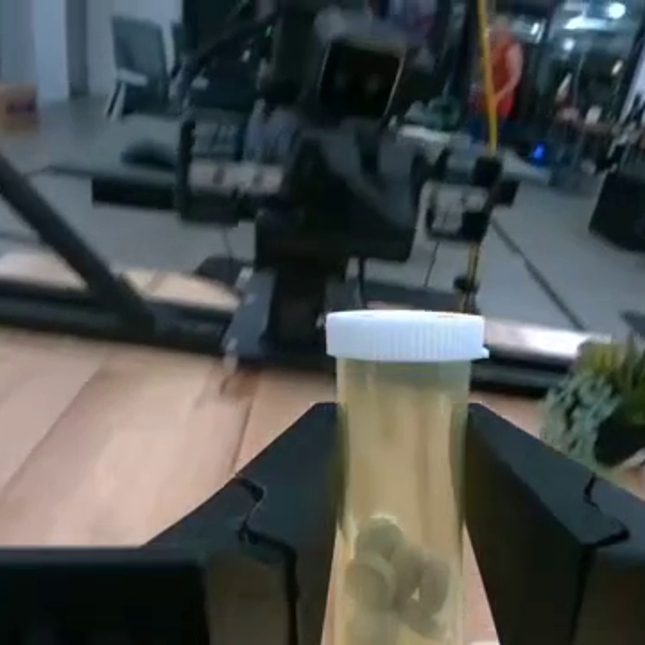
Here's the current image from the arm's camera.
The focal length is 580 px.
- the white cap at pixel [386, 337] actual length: 2.5 cm
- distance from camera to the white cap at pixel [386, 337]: 8.7 cm
